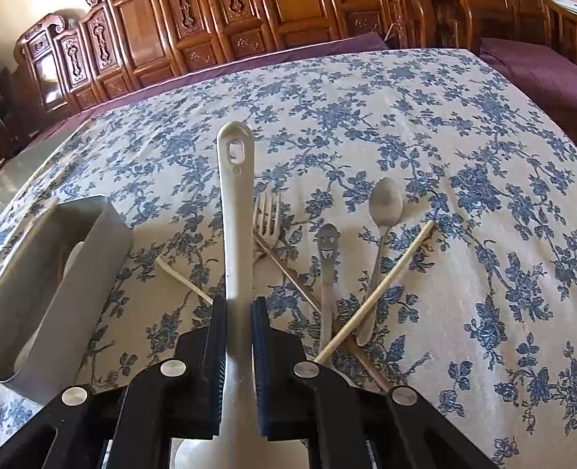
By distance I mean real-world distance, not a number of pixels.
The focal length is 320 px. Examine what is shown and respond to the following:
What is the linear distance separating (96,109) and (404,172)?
153.0 cm

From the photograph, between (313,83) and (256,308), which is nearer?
(256,308)

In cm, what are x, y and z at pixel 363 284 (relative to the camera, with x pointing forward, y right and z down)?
(22.0, 5.4, 3.5)

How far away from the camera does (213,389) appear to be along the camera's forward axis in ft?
0.237

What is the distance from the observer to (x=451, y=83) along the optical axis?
419 mm

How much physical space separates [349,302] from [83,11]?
1.816 m

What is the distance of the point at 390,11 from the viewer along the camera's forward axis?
86.3 centimetres

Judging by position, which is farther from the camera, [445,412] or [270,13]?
[270,13]

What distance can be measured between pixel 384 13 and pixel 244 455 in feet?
4.336

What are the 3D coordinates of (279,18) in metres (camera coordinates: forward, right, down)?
(1.059, -0.001, -0.854)

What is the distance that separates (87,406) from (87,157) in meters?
0.602

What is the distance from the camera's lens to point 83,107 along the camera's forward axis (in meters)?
1.365

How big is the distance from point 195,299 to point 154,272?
0.194ft

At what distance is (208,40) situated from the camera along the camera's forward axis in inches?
44.79

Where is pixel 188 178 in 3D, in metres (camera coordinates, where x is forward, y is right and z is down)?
(0.364, -0.119, -0.067)

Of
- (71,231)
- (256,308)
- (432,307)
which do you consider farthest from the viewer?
(71,231)

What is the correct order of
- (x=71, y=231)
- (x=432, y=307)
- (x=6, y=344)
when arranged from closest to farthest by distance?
1. (x=432, y=307)
2. (x=6, y=344)
3. (x=71, y=231)

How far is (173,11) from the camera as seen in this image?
1.070m

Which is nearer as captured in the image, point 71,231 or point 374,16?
point 71,231

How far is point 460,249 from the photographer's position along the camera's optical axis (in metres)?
0.220

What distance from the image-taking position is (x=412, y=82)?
439 mm

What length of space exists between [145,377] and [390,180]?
24.5 cm

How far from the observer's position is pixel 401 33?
0.809 m
